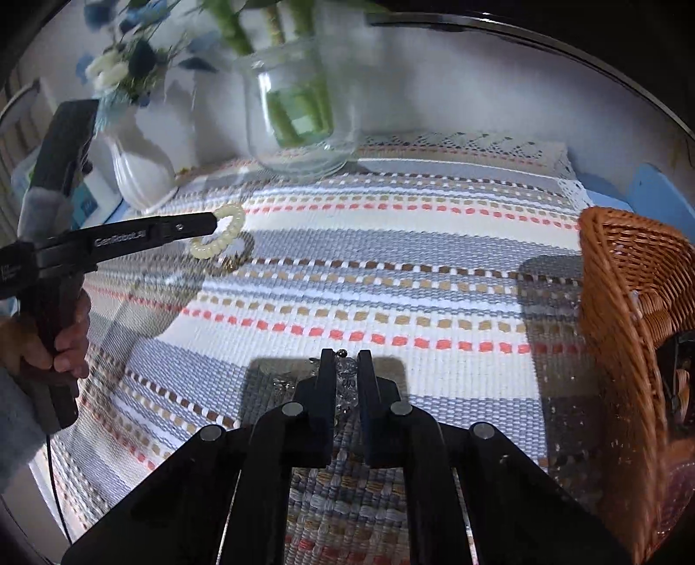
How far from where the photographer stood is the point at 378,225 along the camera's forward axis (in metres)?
0.210

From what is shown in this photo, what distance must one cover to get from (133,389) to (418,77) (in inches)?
16.53

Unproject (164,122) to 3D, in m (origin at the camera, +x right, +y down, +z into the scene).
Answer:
(-0.314, -0.288, 0.314)

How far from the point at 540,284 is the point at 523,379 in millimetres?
74

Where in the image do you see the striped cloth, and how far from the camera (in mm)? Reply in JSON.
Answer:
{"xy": [391, 244], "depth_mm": 196}

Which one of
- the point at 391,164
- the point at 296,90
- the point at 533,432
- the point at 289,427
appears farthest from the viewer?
the point at 391,164

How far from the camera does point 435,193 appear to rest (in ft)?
0.744

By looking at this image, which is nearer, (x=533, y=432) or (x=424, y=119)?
(x=533, y=432)

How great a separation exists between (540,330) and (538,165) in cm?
23.7

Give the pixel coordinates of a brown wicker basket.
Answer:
(630, 313)

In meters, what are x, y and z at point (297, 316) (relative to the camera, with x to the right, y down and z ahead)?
(-0.031, 0.018, 0.170)

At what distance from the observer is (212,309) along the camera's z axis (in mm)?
186

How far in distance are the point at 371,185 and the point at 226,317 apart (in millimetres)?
177

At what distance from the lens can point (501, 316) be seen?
145 mm

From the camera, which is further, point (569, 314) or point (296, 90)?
point (296, 90)

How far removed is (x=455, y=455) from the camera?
6.4 cm

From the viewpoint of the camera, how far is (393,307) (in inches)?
6.43

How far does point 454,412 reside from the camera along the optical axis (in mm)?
119

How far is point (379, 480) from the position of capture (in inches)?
4.11
